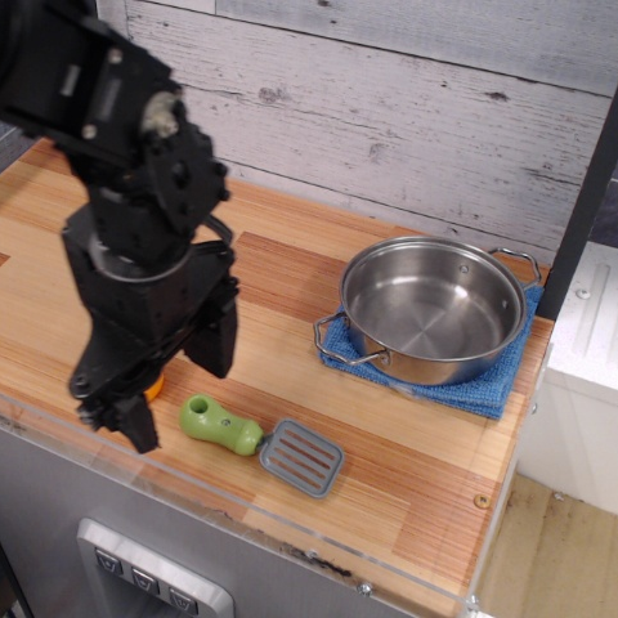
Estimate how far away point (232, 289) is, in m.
0.38
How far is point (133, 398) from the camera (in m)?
0.33
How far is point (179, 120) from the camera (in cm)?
25.7
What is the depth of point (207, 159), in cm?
28.4
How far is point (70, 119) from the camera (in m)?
0.22
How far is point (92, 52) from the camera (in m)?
0.22
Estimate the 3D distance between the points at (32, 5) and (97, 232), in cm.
13.0
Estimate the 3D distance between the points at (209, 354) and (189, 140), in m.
0.15
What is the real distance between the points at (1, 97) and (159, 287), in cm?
14.2
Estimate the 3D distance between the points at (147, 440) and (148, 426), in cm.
1.0
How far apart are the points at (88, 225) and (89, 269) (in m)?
0.02
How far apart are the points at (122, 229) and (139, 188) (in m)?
0.02
